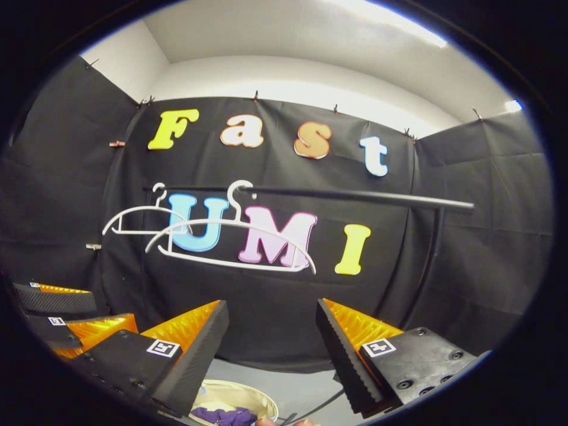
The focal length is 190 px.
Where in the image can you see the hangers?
(235,245)

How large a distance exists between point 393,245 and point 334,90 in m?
1.451

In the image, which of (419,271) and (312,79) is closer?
(419,271)

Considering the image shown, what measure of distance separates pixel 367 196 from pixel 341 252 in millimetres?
701

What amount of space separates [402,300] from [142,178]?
5.510 feet

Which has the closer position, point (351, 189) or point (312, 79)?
point (351, 189)

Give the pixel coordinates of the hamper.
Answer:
[238,395]

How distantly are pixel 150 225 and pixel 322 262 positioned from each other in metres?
0.922

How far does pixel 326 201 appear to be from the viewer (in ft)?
2.949

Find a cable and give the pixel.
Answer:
[316,409]

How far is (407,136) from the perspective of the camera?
40.02 inches

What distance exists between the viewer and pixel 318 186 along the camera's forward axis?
904 millimetres

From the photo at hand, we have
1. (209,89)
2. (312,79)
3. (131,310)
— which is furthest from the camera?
(312,79)

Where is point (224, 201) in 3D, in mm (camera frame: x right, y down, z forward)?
(-275, -62, 846)

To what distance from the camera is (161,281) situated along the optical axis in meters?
0.835

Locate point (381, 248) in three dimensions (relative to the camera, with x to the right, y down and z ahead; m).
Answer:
(0.538, 0.218, 0.928)

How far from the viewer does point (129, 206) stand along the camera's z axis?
2.625 feet

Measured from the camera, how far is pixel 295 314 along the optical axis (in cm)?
87.7

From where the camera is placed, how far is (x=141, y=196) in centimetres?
82.4

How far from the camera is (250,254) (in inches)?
32.70
